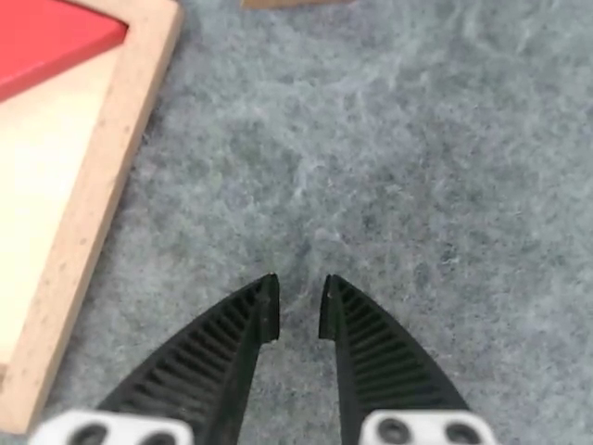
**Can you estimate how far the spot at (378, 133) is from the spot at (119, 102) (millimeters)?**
72 millimeters

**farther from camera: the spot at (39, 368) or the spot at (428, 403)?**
the spot at (39, 368)

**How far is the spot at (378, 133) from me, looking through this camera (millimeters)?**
125 millimeters

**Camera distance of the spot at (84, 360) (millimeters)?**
122 millimeters

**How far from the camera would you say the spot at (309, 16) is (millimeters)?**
122 millimeters

